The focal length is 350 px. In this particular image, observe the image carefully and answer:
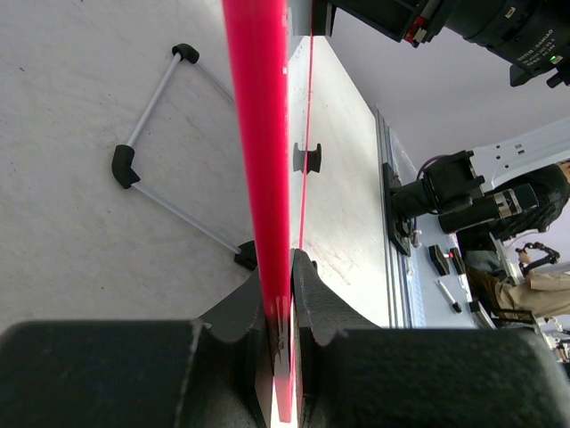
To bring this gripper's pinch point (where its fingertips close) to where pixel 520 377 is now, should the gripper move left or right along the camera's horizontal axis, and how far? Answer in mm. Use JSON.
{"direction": "right", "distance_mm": 22}

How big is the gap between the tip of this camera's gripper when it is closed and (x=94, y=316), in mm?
96

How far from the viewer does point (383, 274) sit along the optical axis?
48.3 cm

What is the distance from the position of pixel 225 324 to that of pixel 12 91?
17.1 centimetres

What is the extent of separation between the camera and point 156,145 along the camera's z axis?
0.735 ft

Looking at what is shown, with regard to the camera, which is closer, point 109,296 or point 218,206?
point 109,296

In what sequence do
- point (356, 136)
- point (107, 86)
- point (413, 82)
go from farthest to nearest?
1. point (413, 82)
2. point (356, 136)
3. point (107, 86)

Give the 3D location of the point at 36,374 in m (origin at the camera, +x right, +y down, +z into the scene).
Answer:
(-0.022, 0.014, 0.030)

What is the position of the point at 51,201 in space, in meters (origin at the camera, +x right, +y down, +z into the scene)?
(-0.113, -0.008, 0.164)

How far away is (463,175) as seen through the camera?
55.8cm

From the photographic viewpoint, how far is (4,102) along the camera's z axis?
0.161 metres

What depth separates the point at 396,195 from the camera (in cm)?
61.5

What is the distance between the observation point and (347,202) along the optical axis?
0.463m

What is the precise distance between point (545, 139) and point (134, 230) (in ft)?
1.876

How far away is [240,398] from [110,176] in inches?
6.70

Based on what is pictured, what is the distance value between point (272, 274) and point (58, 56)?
0.192m

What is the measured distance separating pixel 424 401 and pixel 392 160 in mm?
760

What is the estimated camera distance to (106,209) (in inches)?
7.29

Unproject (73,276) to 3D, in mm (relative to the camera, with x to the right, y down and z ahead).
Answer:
(-101, 27, 163)

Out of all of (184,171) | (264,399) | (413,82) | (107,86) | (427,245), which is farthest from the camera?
(413,82)

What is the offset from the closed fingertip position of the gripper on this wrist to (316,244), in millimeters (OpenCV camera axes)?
(30, 8, 208)

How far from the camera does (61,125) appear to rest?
7.06 inches

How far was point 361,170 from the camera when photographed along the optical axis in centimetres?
55.1

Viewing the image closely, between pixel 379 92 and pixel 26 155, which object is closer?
pixel 26 155

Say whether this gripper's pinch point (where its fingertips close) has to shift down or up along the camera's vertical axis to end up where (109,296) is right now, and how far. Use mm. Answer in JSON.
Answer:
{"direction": "down", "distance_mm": 21}

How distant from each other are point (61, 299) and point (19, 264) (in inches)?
0.89

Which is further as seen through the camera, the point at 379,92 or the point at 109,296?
the point at 379,92
